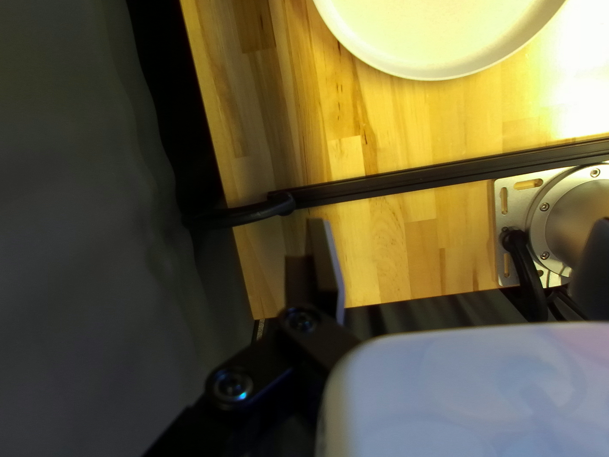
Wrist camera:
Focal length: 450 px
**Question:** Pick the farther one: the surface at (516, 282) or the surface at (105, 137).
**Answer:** The surface at (516, 282) is farther.

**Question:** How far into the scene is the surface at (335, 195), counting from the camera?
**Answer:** Somewhere near 488 mm.

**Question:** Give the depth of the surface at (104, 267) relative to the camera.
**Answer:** About 416 mm.

